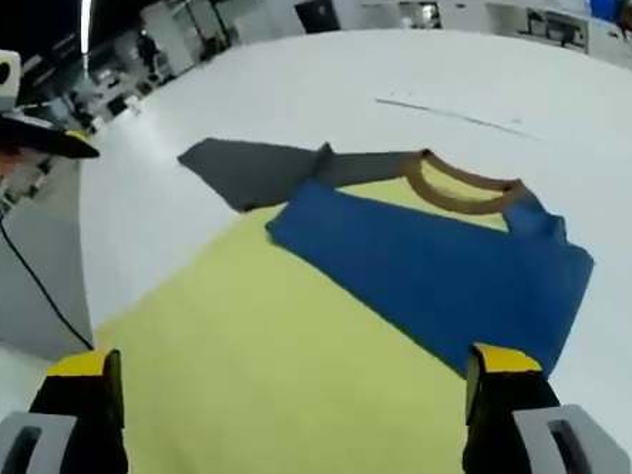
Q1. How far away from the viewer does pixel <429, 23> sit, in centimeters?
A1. roughly 267.8 cm

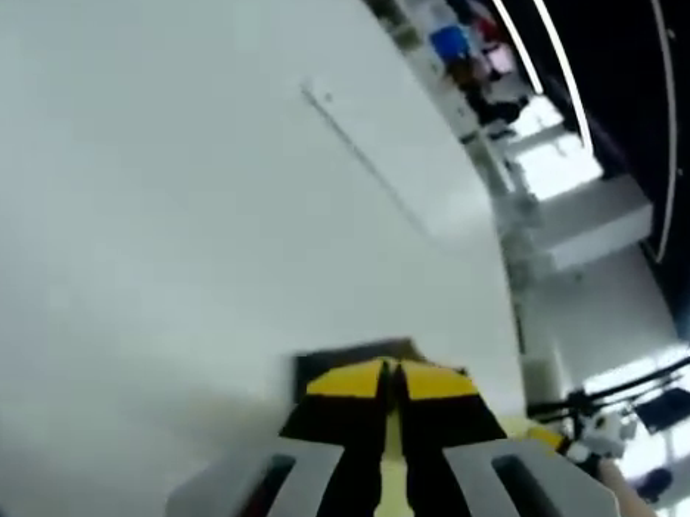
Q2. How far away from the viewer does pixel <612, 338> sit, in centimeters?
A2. roughly 305.1 cm

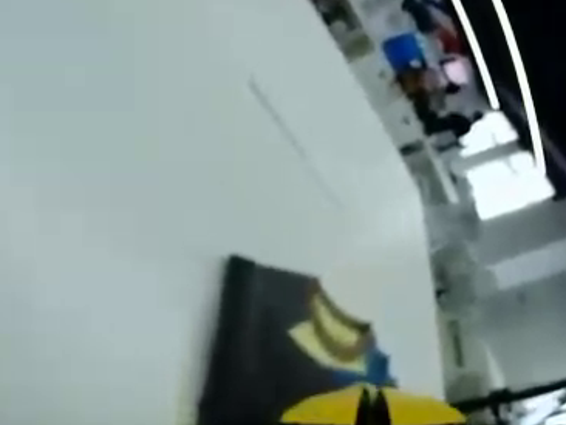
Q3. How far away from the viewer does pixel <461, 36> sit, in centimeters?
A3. roughly 556.0 cm

